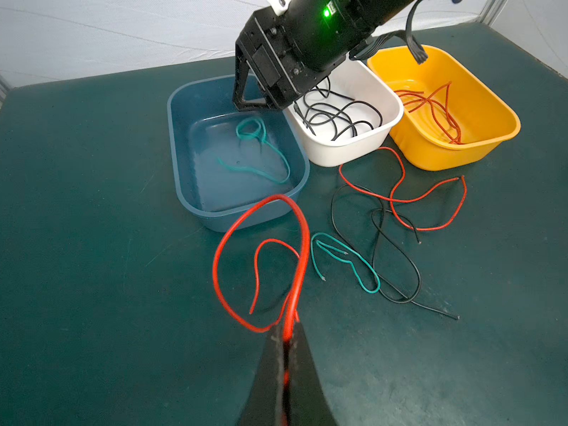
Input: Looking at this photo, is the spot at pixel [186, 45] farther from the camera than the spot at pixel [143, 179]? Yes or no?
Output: yes
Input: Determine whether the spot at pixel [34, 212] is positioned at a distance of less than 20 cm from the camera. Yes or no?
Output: no
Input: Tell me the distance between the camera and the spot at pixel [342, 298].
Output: roughly 28.7 cm
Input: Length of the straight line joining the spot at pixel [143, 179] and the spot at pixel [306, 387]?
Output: roughly 38.0 cm
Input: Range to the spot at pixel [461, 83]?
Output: roughly 41.8 cm
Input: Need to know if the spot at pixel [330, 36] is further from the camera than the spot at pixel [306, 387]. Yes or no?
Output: yes
